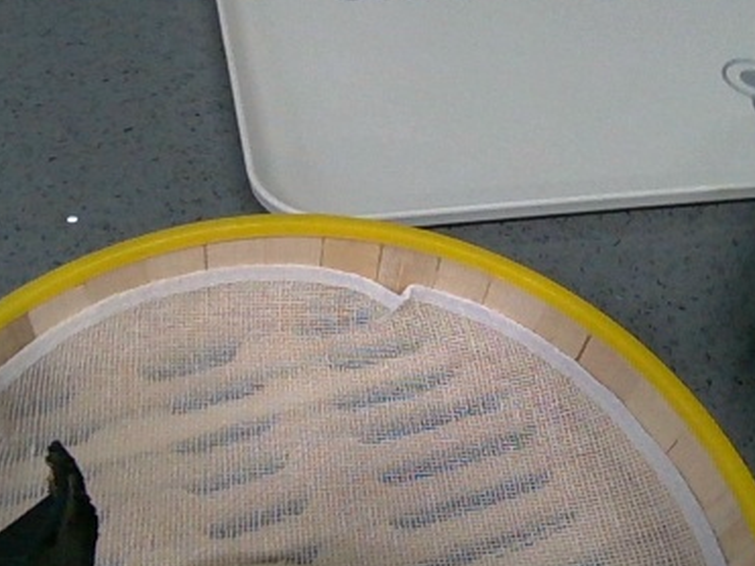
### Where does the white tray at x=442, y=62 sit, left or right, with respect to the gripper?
right

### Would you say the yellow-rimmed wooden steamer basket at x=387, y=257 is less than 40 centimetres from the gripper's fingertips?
Yes

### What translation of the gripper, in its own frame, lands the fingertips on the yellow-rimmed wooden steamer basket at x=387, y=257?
Right 0.3 centimetres; down 3.1 centimetres; forward 14.5 centimetres

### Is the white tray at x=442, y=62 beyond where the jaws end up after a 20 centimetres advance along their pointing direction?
Yes

